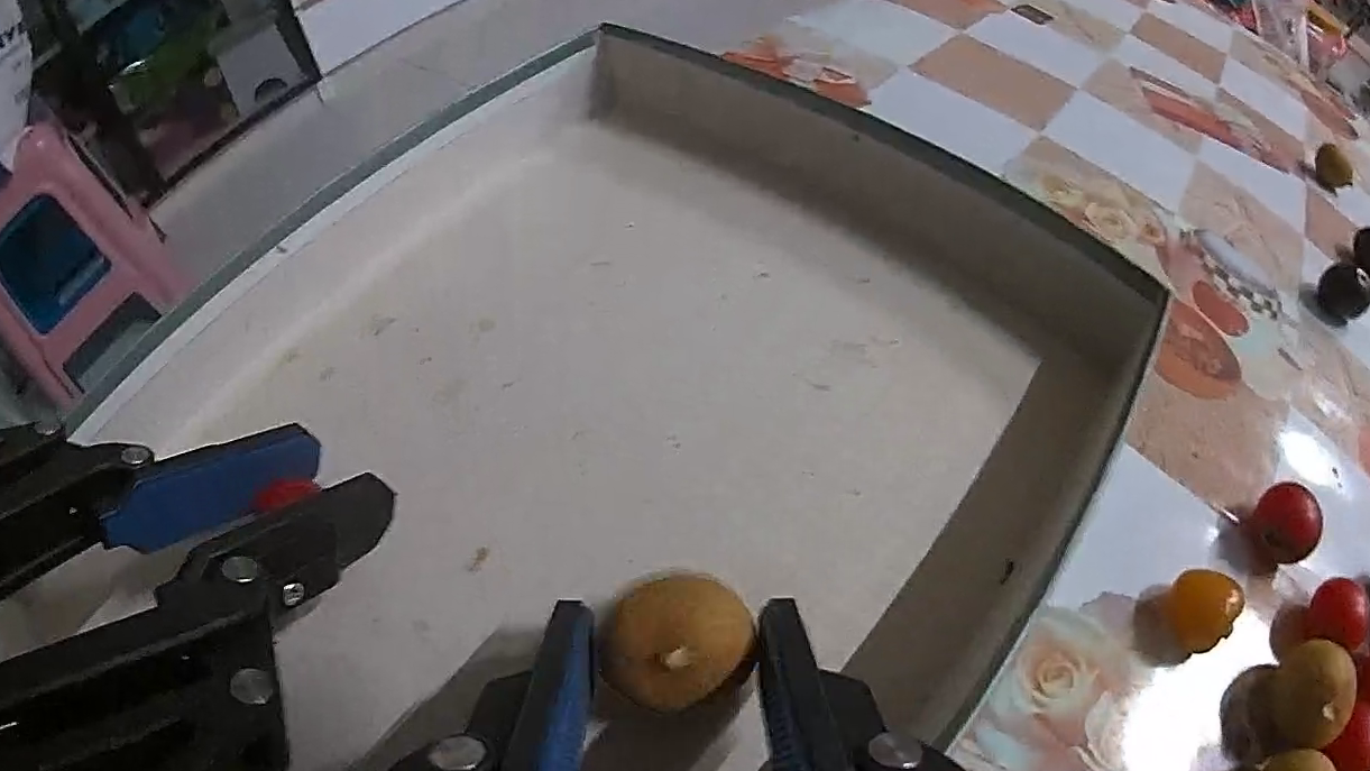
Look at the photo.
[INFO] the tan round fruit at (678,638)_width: 2.1 cm.
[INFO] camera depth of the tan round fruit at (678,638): 10.5 cm.
